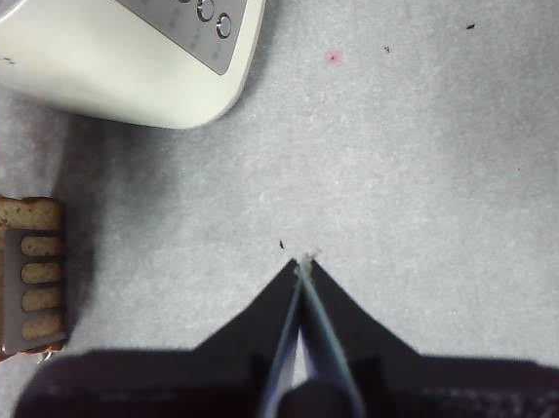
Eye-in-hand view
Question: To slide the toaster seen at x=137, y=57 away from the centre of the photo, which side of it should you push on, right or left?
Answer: Right.

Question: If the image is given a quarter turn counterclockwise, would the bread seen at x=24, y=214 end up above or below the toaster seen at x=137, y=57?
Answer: Below.

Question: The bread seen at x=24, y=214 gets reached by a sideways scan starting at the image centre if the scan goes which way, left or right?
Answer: Left.

